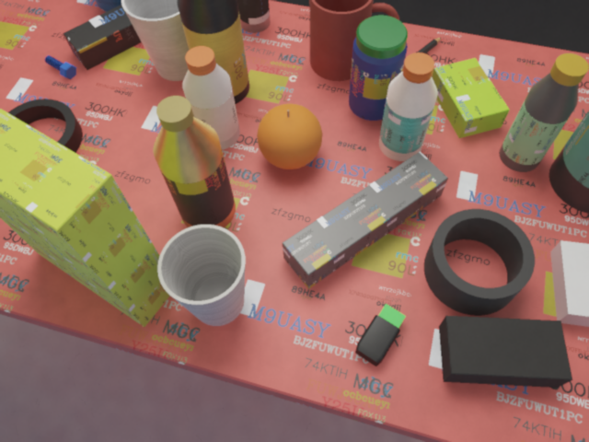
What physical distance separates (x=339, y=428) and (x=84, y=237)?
974 mm

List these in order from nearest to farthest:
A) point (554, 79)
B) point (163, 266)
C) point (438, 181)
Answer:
1. point (163, 266)
2. point (554, 79)
3. point (438, 181)

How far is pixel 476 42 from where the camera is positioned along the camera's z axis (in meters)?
0.72

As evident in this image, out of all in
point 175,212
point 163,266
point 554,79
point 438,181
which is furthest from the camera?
point 175,212

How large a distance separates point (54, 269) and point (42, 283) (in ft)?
0.06

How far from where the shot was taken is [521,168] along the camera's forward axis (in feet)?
1.98

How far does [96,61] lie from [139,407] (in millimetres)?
846

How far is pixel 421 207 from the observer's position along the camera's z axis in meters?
0.58

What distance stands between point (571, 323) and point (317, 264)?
25.9 centimetres

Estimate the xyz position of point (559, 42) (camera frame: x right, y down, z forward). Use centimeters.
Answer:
(53.2, -35.8, 104.4)

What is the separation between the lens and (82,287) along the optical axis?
55.5cm

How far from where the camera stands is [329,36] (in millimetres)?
628

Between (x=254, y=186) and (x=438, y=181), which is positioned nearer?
(x=438, y=181)

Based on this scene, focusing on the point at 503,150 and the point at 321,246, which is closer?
the point at 321,246

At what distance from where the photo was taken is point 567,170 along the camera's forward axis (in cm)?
56.3

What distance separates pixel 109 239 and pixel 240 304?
157 millimetres

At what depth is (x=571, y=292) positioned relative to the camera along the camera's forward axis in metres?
0.51

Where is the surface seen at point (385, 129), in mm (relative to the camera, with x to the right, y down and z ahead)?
(104, -105, 596)

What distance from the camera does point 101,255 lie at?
40.7 cm

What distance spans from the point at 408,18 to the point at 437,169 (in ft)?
2.14

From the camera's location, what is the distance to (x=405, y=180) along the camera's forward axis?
56.3 centimetres

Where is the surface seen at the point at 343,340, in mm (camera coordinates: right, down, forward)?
(49, 119, 518)
